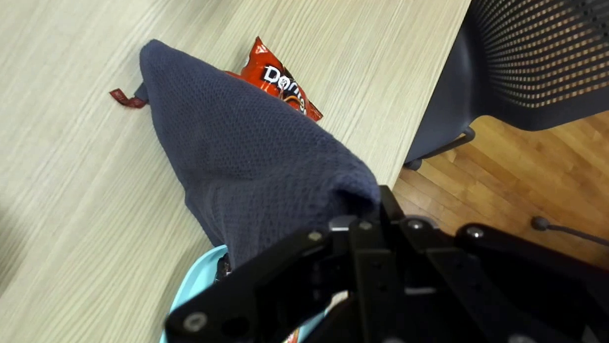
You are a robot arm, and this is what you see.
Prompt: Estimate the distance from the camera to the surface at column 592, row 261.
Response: The surface at column 592, row 261 sits about 5.4 ft away.

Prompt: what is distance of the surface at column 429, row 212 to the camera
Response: The surface at column 429, row 212 sits about 4.6 ft away.

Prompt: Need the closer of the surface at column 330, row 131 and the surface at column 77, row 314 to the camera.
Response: The surface at column 77, row 314, it seems.

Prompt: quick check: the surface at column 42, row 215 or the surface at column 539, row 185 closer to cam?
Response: The surface at column 42, row 215, it seems.

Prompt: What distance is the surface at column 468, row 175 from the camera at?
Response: Its depth is about 4.8 ft.

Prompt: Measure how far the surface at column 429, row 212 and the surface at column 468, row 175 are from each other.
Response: About 0.8 ft.

